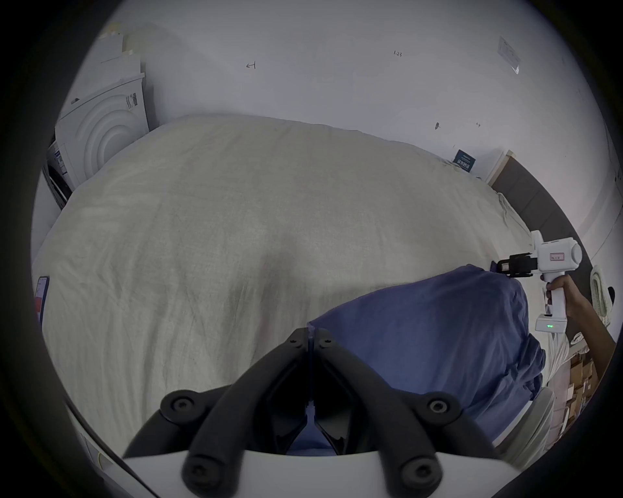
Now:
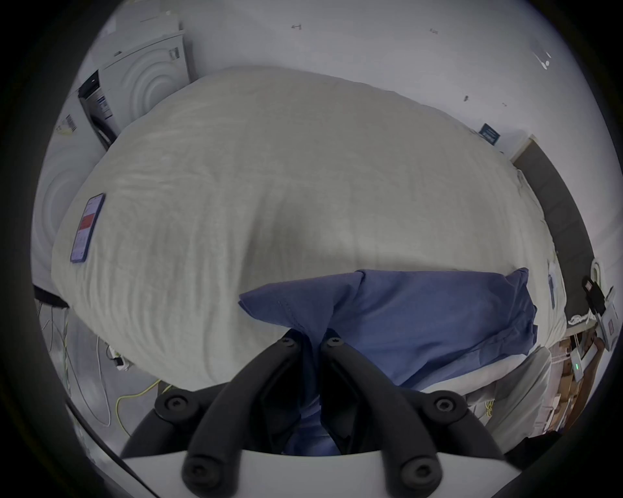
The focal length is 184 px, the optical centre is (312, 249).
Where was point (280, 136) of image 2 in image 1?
[187, 225]
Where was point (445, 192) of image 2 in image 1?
[417, 271]
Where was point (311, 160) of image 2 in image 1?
[215, 264]
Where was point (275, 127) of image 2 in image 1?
[186, 210]
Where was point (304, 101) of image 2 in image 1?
[236, 161]
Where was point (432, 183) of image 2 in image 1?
[397, 263]
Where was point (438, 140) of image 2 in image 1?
[407, 186]
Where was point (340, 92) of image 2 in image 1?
[287, 141]
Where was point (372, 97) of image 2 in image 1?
[328, 141]
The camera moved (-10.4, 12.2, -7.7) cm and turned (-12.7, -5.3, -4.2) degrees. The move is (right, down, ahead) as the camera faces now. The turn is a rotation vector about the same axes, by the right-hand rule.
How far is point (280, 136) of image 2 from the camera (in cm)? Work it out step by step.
In image 1: (187, 225)
Lens distortion: too large to triangulate
Estimated depth ≈ 32.5 cm
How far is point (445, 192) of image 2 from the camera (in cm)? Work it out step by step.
In image 1: (417, 271)
Lens distortion: too large to triangulate
Estimated depth ≈ 33.7 cm
